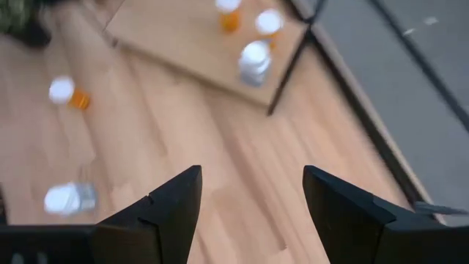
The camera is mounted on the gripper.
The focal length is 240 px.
teleop here, will the white cap at pixel (62, 86) fit between the pads at 80 mm open? yes
Given the white cap at pixel (62, 86) and the white bottle at pixel (254, 59), return the one farther from the camera. the white cap
How far are the white bottle at pixel (254, 59) and the white cap at pixel (62, 86) from each other? 372 mm
